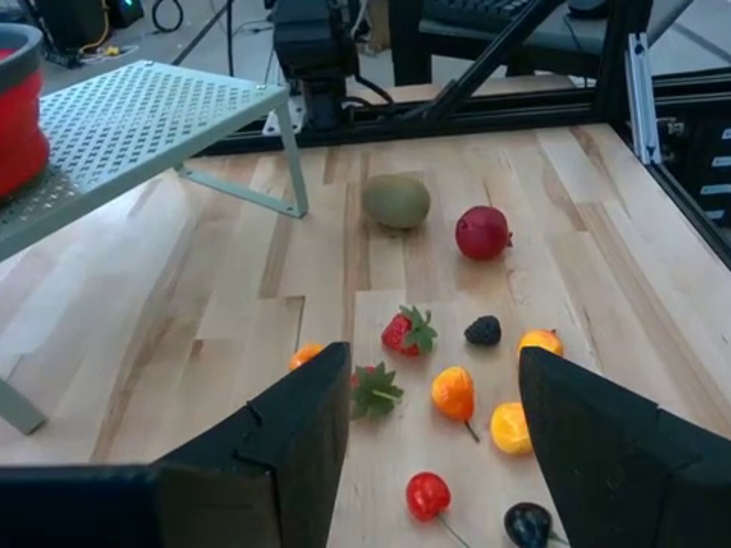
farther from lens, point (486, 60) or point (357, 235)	point (486, 60)
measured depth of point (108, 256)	512 mm
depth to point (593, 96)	628 mm
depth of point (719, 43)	2344 mm
